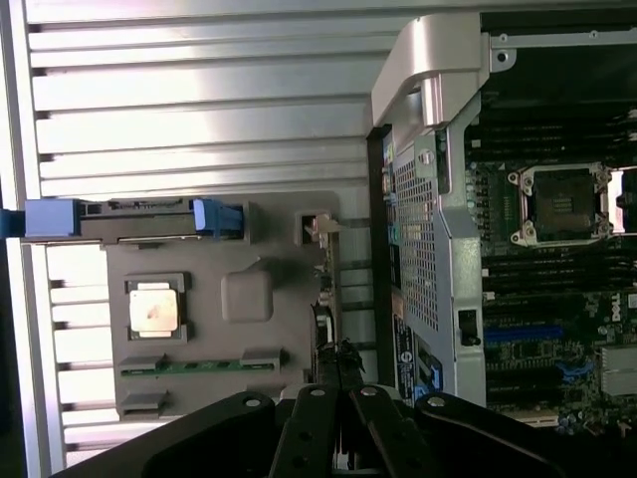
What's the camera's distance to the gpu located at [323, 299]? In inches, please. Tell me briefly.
Maybe 12.0 inches.

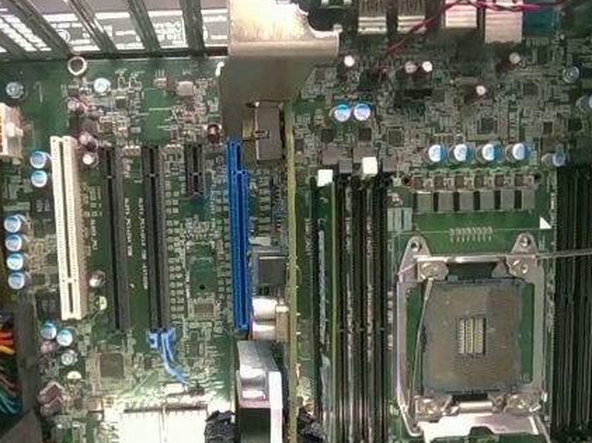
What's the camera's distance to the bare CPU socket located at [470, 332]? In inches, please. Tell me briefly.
Maybe 11.3 inches.

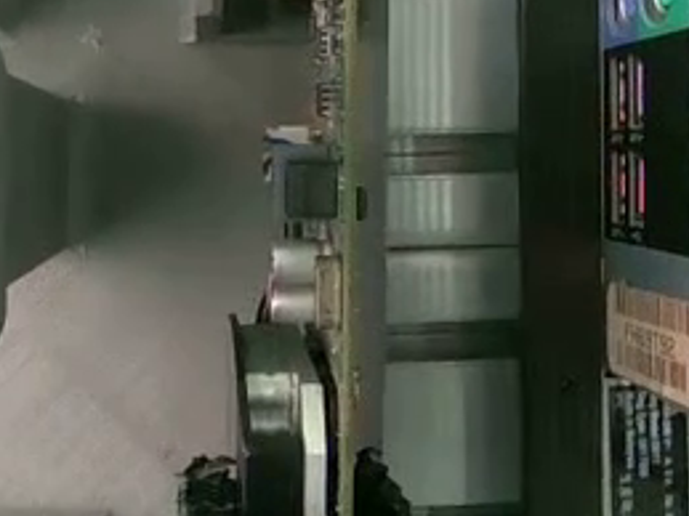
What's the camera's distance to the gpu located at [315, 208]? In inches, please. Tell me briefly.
Maybe 6.1 inches.

